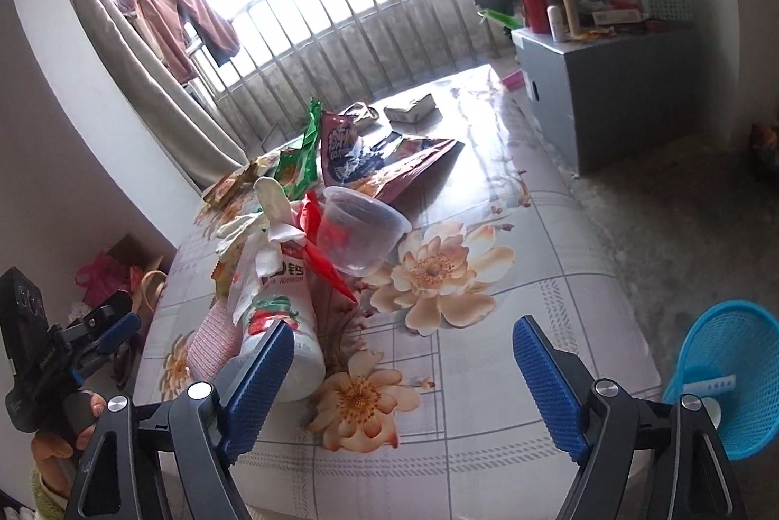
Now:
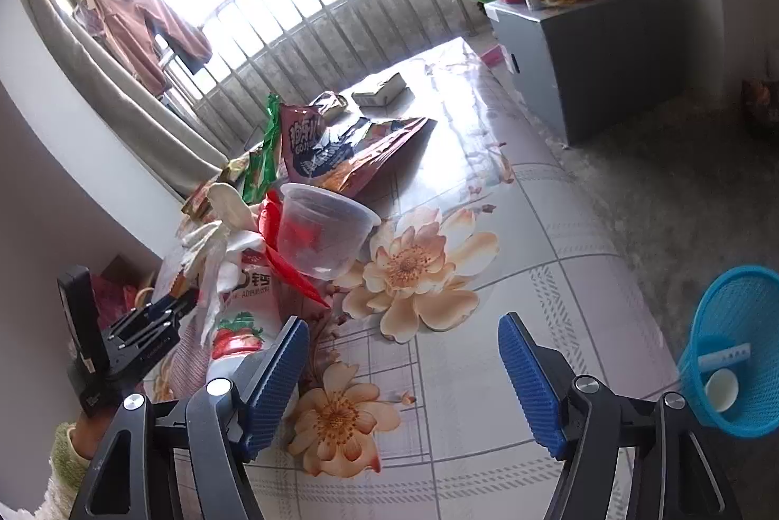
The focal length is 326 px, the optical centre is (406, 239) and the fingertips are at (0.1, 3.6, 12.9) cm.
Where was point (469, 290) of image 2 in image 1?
[487, 294]
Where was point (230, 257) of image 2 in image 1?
[272, 245]
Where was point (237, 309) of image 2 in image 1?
[274, 292]
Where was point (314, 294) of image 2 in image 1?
[344, 288]
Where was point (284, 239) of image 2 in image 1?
[324, 236]
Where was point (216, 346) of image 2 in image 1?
[253, 324]
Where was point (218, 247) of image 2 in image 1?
[255, 237]
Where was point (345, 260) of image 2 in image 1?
[375, 260]
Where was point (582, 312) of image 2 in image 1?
[583, 320]
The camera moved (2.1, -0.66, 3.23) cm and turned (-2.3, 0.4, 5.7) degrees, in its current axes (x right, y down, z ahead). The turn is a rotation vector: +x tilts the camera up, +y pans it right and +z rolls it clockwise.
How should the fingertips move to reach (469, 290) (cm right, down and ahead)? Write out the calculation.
Same point in image 1: (487, 294)
Lens distortion: small
Without the rotation = (487, 294) rotated by (2.3, -0.4, -5.7) degrees = (489, 272)
Parallax in x = 489 − 469 = 20 px
Pixels from centre = 489 − 406 = 83 px
Depth = (focal length × move right − pixels from centre × move ahead) ÷ parallax = (326 × 2.1 − 83 × 3.23) ÷ 20 = (684.6 − 268.09) ÷ 20 = 416.51 ÷ 20 = 20.8 cm
Right of the camera = (x − centre x) × depth ÷ focal length = (469 − 406) × 20.8 ÷ 326 = 4.0 cm
Down from the camera = (y − centre y) × depth ÷ focal length = (290 − 239) × 20.8 ÷ 326 = 3.3 cm
From the fingertips = (right, down, depth) − fingertips = (4.0, 3.3, 20.8) − (0.1, 3.6, 12.9) = (3.9, -0.3, 7.9) cm
Between the fingers? no
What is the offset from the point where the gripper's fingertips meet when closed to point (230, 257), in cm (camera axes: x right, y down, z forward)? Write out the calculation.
Same point in image 1: (272, 245)
Lens distortion: too large to triangulate
Depth by eye ≈ 20.7 cm
Right of the camera ≈ -12.5 cm
Down from the camera ≈ 1.2 cm
From the fingertips = (right, down, depth) − fingertips = (-12.5, 1.2, 20.7) − (0.1, 3.6, 12.9) = (-12.6, -2.4, 7.8) cm
Between the fingers? no
